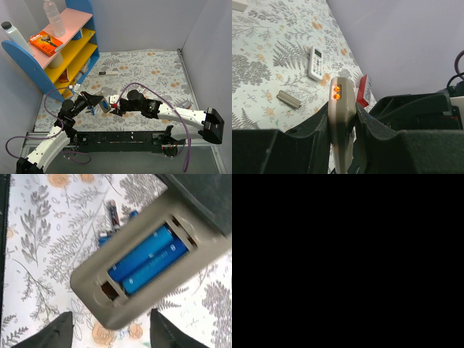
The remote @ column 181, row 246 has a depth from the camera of one hundred forty-eight millimetres.
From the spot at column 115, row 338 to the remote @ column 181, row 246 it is one hundred ninety-four millimetres.
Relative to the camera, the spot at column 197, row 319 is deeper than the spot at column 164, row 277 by one hundred ninety-two millimetres.
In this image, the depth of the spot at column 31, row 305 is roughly three hundred two millimetres.
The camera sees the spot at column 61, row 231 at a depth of three hundred forty-three millimetres.
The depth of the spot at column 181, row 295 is three hundred forty-nine millimetres.
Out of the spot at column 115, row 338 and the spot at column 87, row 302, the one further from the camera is the spot at column 115, row 338.
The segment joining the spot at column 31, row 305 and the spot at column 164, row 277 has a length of two hundred one millimetres.
